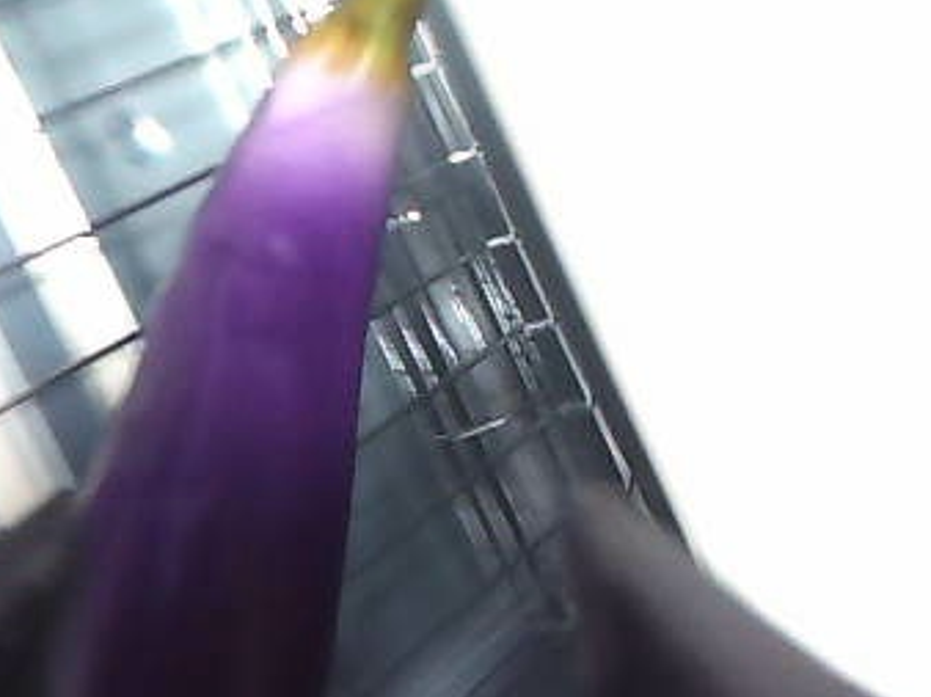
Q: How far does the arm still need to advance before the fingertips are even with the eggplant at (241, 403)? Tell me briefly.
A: The approach depth from the fingertips to the eggplant at (241, 403) is about 0.3 inches.
